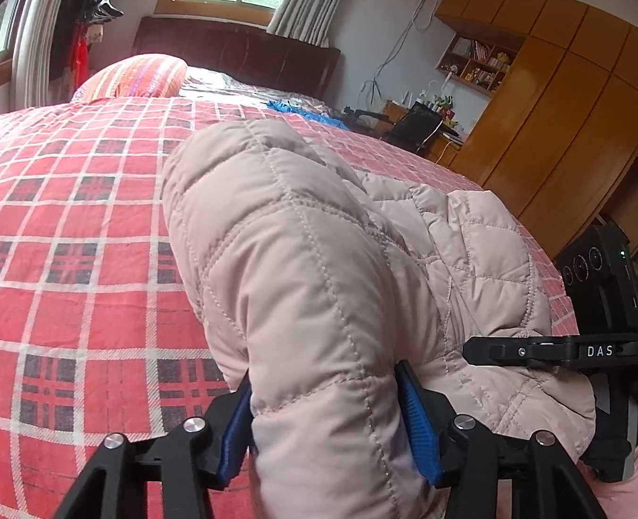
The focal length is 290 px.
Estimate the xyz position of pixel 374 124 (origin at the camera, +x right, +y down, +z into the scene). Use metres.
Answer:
(0.500, -1.261, 2.449)

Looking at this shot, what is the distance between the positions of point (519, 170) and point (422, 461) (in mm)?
1924

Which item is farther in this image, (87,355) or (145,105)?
(145,105)

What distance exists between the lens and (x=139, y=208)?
212mm

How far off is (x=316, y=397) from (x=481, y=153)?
82.73 inches

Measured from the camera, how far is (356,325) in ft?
0.284

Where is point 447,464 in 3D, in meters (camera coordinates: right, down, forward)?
(0.034, 0.052, 0.056)

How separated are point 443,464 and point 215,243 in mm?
104

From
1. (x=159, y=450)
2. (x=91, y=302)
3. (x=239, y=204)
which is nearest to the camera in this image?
(x=159, y=450)

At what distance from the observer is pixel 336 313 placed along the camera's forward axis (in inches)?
3.38

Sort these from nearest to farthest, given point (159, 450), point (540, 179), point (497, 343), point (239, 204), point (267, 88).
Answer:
1. point (159, 450)
2. point (239, 204)
3. point (497, 343)
4. point (540, 179)
5. point (267, 88)

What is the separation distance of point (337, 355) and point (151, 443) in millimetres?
64

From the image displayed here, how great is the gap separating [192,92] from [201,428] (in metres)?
1.977

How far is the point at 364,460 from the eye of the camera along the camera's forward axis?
67mm

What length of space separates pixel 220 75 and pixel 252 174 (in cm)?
224.5

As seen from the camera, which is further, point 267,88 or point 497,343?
point 267,88

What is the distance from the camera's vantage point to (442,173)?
697 millimetres

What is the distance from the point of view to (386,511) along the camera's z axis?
0.060m

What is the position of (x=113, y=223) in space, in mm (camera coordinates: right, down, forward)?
(-165, -34, 190)

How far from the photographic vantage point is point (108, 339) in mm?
128

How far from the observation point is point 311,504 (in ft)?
0.199

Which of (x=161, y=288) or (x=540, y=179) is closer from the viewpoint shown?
(x=161, y=288)

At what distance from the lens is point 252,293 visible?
9.2 centimetres
